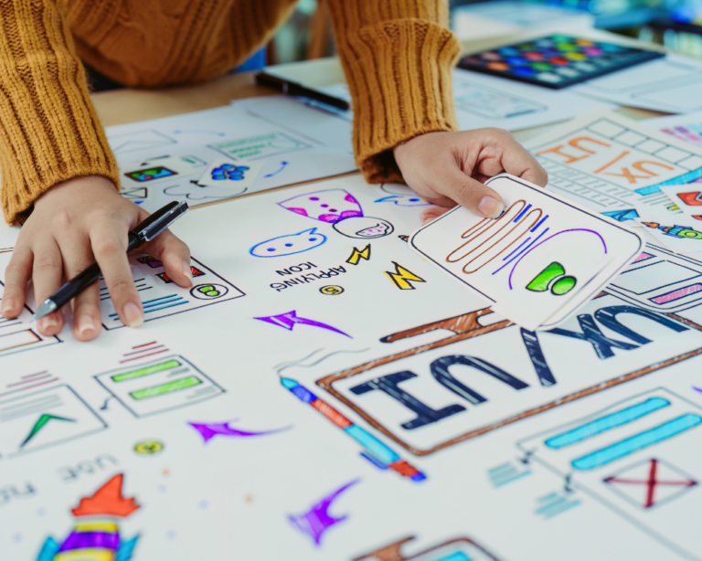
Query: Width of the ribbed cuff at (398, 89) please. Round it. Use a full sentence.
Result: The estimated width of the ribbed cuff at (398, 89) is 10 centimetres.
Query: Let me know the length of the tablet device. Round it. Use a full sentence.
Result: At its longest, the tablet device measures roughly 25 centimetres.
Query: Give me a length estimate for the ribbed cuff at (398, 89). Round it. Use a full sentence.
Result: The estimate for the length of the ribbed cuff at (398, 89) is 15 centimetres.
